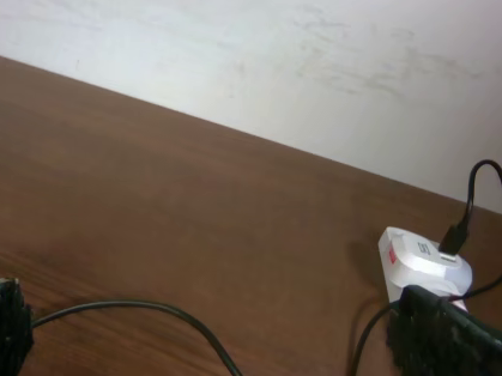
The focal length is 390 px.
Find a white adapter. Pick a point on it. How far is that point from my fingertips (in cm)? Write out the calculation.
Where the fingertips would meet: pixel (212, 302), depth ≈ 9.5 cm
White adapter: pixel (415, 266), depth ≈ 33.6 cm
Ahead = object depth - fingertip depth = 33.6 - 9.5 = 24.1 cm
Right of the fingertips ≈ 17.6 cm
Down from the fingertips ≈ 5.9 cm
Distance = √(ahead² + right² + down²) = √(24.1² + 17.6² + 5.9²) = 30.4 cm
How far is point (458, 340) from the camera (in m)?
0.07
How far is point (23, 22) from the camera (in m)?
0.65
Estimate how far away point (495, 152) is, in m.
0.58
